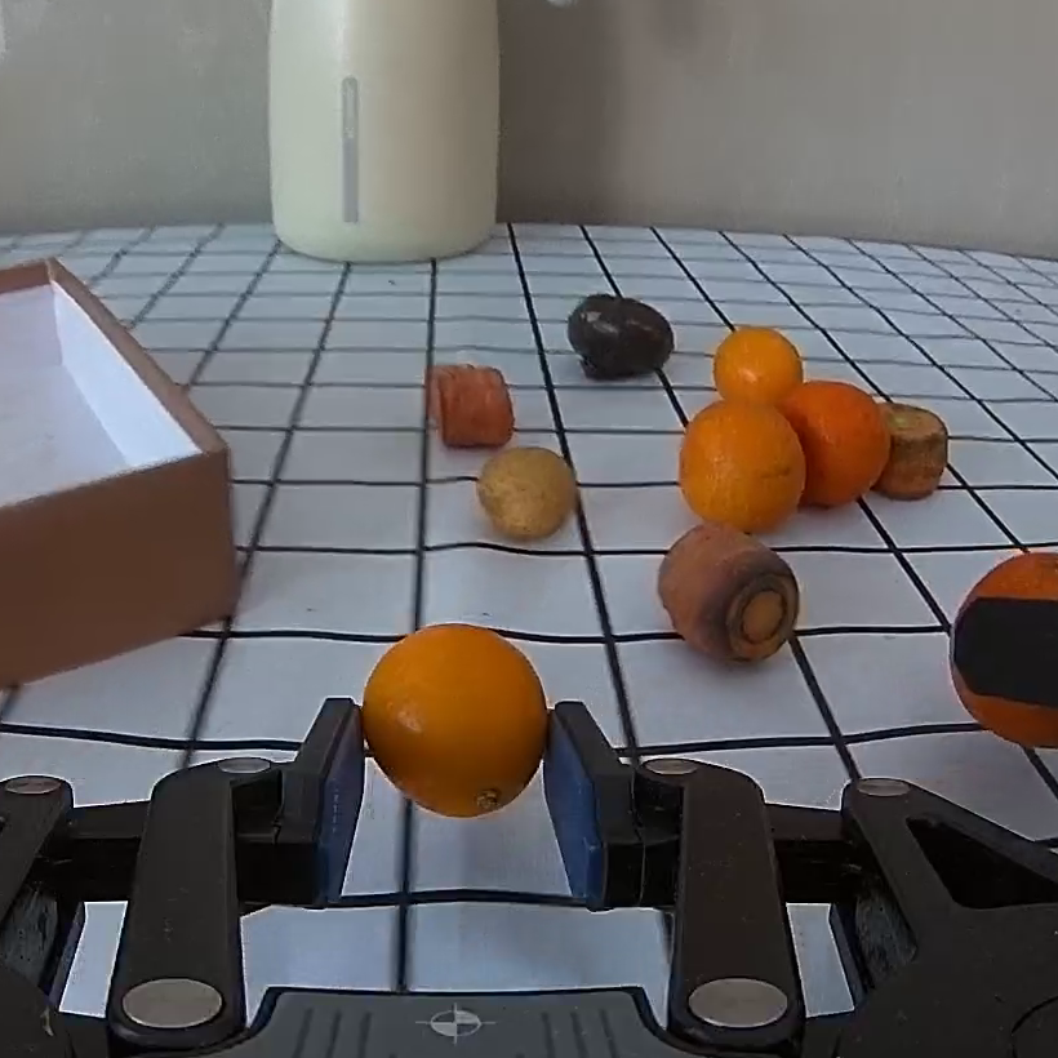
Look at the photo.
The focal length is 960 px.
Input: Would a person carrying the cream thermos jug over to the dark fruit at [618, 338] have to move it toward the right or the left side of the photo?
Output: Right.
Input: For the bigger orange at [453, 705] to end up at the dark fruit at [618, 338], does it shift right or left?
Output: Right.
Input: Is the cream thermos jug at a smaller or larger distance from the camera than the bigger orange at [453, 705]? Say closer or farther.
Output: Farther.
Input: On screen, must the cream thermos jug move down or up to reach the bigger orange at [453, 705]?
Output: Down.
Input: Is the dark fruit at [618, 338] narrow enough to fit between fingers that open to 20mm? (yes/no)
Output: No.
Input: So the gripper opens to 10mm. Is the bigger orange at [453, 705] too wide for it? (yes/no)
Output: Yes.
